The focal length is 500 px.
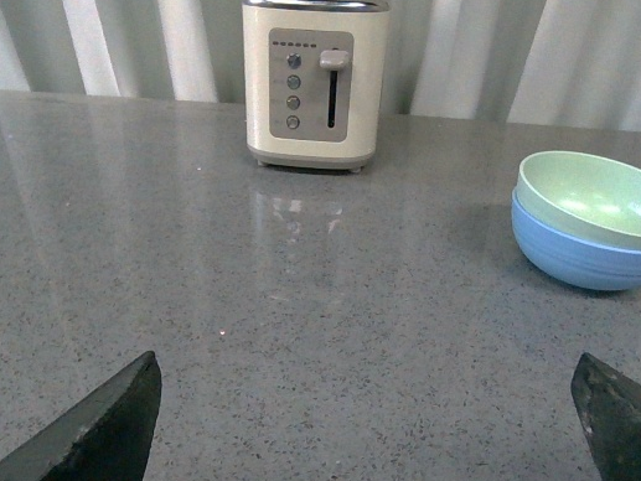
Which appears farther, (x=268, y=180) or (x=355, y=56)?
(x=268, y=180)

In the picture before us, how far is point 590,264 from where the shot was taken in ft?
1.181

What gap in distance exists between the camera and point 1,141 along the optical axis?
65.6 centimetres

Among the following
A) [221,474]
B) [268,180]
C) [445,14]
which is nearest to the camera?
[221,474]

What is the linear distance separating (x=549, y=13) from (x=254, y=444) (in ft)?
2.379

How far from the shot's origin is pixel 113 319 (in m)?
0.339

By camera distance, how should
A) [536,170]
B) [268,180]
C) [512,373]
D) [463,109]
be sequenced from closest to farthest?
[512,373] → [536,170] → [268,180] → [463,109]

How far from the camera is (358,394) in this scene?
286 millimetres

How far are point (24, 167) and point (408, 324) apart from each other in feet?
1.621

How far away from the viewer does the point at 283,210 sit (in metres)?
0.502

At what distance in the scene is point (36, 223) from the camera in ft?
1.512

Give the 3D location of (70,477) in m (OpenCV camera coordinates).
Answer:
(-0.035, 0.033, 0.067)

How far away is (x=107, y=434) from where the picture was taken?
0.249ft

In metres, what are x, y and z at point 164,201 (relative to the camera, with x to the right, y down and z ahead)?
(-0.161, -0.040, 0.511)

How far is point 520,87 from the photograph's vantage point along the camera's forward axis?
2.548 feet

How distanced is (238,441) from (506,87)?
725mm

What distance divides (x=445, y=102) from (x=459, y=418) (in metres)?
0.630

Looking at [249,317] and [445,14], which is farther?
[445,14]

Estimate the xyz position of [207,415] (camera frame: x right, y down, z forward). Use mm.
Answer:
(-63, 97, 269)

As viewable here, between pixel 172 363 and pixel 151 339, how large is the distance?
31 millimetres

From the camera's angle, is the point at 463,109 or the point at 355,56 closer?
the point at 355,56

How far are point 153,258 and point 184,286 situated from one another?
0.177 ft

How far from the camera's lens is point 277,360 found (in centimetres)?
30.9
